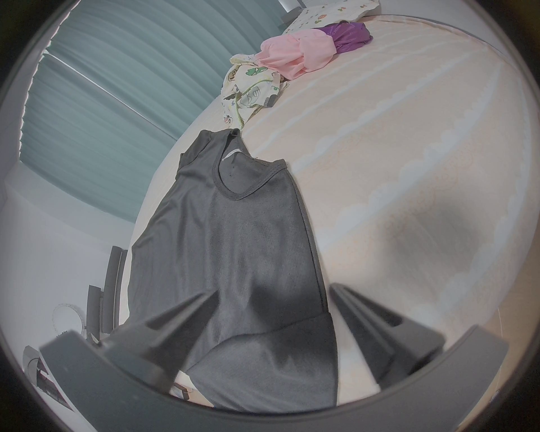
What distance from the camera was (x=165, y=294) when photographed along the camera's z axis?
18.8cm

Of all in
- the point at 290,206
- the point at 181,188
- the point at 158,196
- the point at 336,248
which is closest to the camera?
the point at 336,248

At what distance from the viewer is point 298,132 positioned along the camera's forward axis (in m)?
0.161

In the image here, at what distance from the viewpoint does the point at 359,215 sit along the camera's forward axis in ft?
0.298

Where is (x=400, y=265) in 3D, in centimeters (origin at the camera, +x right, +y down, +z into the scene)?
(7.7, 2.9, 6.5)

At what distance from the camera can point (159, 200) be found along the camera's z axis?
47.4 centimetres

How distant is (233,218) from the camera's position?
0.158 metres

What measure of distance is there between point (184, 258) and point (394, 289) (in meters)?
0.233

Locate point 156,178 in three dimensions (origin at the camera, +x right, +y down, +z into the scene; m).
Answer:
(-0.797, -0.263, 0.852)

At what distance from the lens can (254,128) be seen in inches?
9.09

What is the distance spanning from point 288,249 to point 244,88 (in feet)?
1.048

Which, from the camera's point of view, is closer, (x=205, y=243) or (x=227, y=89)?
(x=205, y=243)

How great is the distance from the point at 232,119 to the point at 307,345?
36.6 centimetres

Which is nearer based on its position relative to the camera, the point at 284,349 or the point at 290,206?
the point at 284,349

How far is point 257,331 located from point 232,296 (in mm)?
38

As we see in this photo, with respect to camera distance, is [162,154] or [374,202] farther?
[162,154]

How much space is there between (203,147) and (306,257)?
0.360 meters

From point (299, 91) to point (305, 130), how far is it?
129mm

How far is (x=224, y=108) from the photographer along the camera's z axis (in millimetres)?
294

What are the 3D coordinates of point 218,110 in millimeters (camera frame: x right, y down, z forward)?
(-212, -434, 506)

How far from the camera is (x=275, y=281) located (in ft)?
0.333

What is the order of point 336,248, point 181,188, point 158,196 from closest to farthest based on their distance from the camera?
point 336,248 < point 181,188 < point 158,196

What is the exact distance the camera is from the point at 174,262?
20.2 cm
